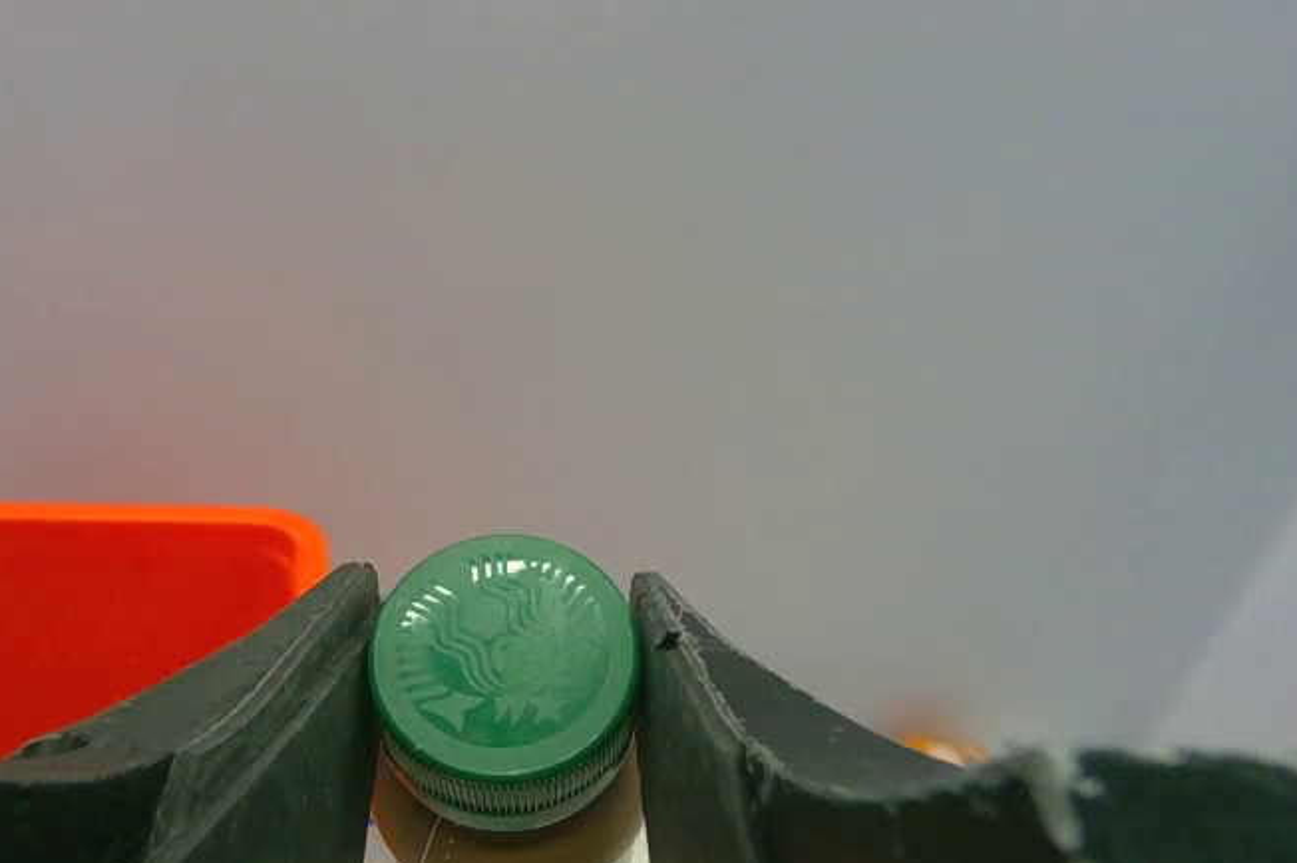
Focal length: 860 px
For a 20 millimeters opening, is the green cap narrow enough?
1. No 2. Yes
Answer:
1
